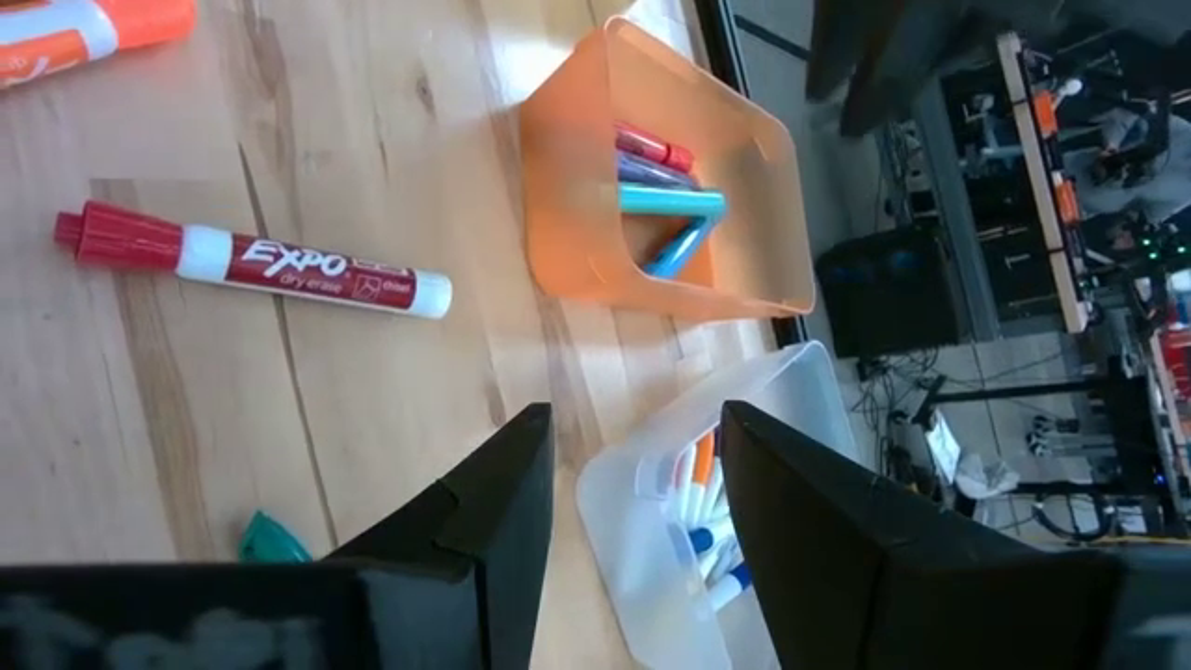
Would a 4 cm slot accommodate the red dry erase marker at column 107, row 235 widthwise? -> Yes
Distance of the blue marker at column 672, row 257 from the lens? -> That's 36.1 cm.
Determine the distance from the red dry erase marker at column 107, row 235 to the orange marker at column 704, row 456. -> About 29.7 cm, straight-line.
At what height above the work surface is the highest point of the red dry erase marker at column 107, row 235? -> Its top is 1.8 cm up.
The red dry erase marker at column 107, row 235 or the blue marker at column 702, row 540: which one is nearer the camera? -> I'd say the red dry erase marker.
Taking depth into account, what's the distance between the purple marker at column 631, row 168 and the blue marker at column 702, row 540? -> Straight line: 21.0 cm.
